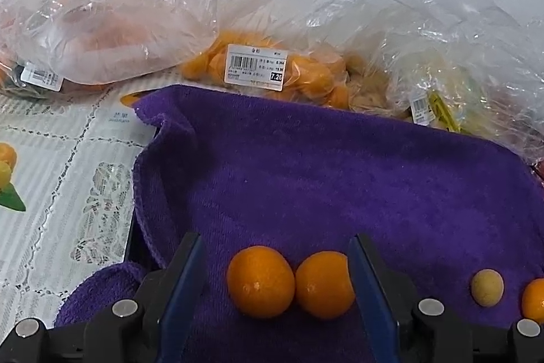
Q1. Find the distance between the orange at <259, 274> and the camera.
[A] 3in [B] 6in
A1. [B] 6in

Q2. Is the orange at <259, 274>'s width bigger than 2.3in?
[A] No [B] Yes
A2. [A] No

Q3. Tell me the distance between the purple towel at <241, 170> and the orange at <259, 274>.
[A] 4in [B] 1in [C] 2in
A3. [A] 4in

